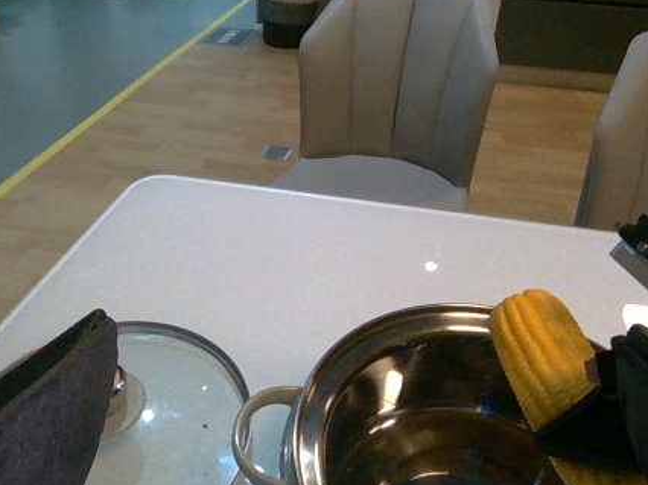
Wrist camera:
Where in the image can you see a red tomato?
not in the image
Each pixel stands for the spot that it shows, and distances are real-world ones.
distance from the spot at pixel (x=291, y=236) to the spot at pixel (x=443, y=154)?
around 85.4 cm
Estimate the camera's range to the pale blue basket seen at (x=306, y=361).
pale blue basket not found
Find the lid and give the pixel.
(x=166, y=437)
